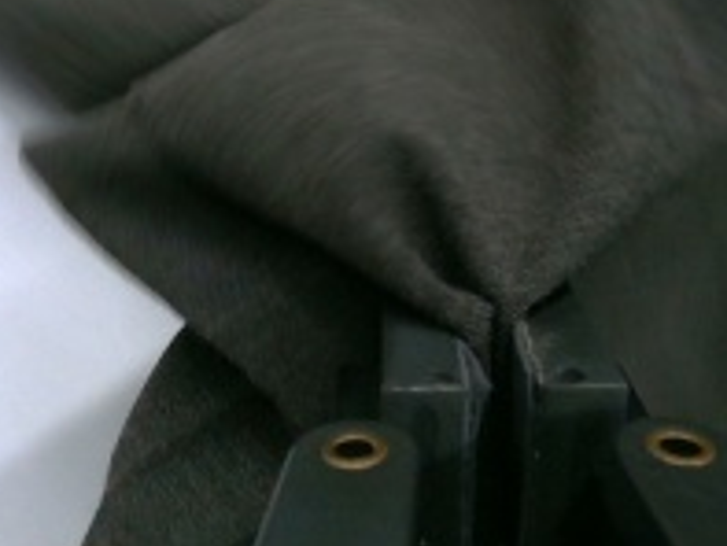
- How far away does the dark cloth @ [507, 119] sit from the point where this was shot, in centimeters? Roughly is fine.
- 11 cm
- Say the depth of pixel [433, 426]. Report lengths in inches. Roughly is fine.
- 3 in
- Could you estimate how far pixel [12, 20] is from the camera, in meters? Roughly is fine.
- 0.17 m
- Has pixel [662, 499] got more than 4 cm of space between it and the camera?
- yes
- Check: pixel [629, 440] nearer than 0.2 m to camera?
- yes
